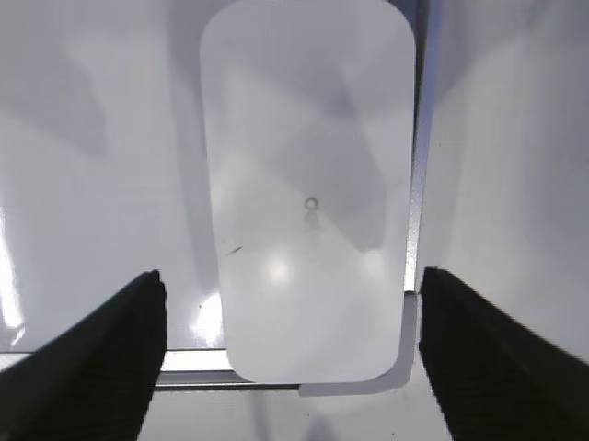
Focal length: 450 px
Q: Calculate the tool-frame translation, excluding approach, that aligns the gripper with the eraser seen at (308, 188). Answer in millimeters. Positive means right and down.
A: 6, -21
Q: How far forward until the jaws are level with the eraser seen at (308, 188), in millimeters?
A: 26
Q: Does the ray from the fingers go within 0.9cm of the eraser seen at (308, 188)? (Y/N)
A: N.
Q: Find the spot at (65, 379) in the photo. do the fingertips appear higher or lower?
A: Higher.
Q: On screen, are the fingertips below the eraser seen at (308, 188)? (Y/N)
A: Y.
